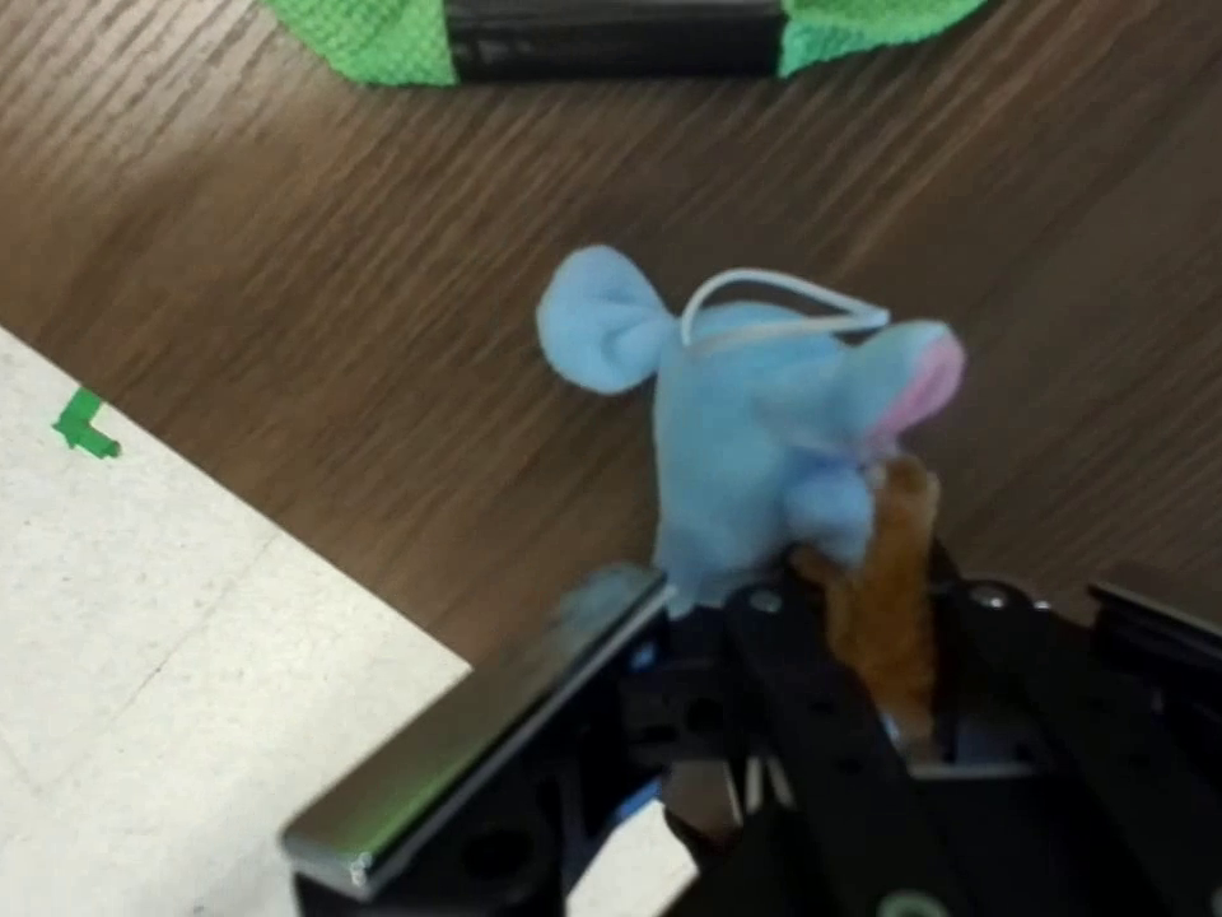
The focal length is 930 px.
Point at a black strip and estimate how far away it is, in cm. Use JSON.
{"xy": [518, 40], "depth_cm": 14.8}
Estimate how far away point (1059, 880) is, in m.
0.085
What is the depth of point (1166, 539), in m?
0.203
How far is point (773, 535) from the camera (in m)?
0.150
